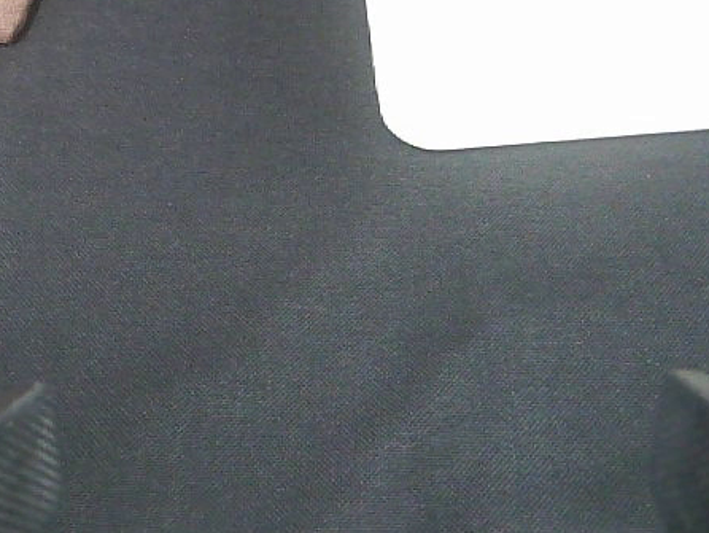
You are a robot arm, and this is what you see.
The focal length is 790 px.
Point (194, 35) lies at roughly 0.48 meters from the camera.
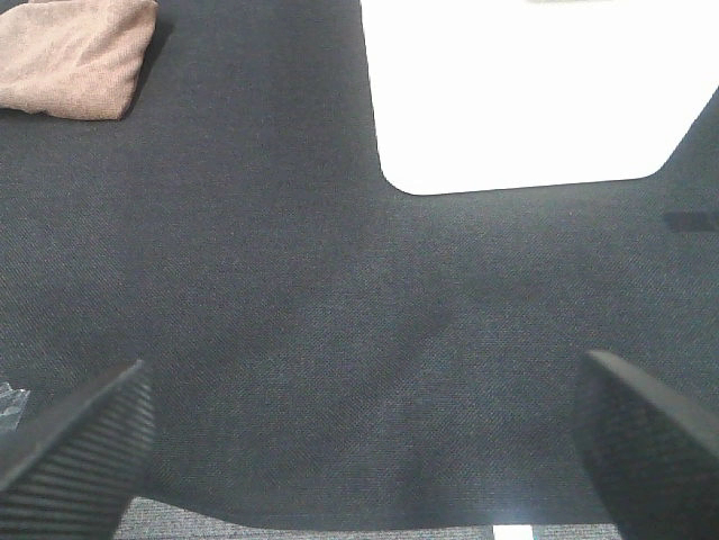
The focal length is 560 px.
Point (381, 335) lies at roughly 0.37 meters from the camera.
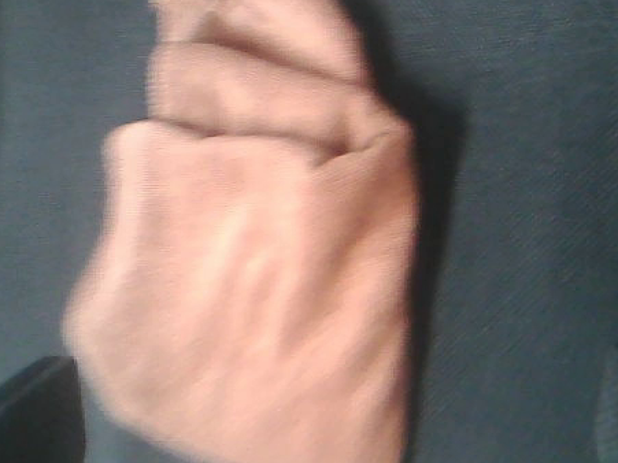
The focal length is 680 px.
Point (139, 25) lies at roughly 0.34 meters from the camera.
